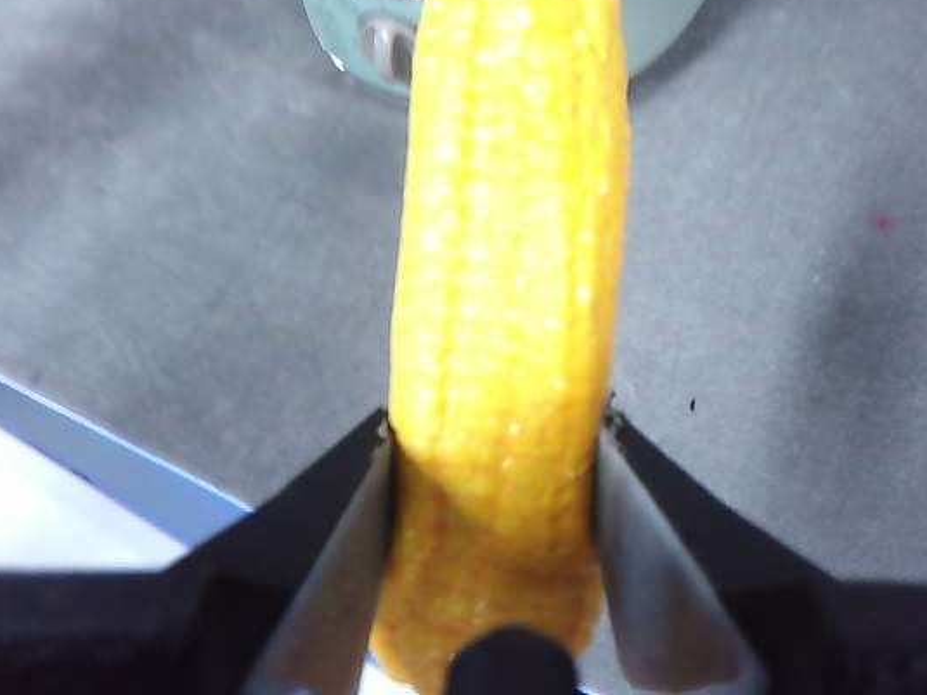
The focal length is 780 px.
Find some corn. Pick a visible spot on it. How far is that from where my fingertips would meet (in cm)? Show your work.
Where the fingertips would meet: pixel (501, 427), depth ≈ 13.4 cm
Corn: pixel (506, 262), depth ≈ 11.3 cm
Forward = object depth - fingertip depth = 11.3 - 13.4 = -2.1 cm
Right of the fingertips ≈ 0.1 cm
Down from the fingertips ≈ -2.8 cm
Straight-line distance = √(forward² + right² + down²) = √((-2.1)² + 0.1² + (-2.8)²) = 3.5 cm
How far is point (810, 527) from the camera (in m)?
0.330
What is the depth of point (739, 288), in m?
0.381
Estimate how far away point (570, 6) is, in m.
0.115
